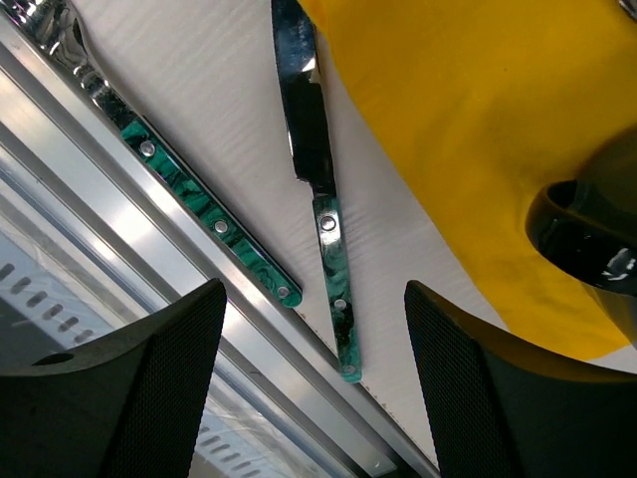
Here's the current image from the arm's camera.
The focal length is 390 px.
Side of the gripper the yellow cloth seen at <488, 99> is on (as seen in the image): right
Moving the knife seen at <295, 44> over to the yellow cloth seen at <488, 99> requires a horizontal shift in the frame to the right.
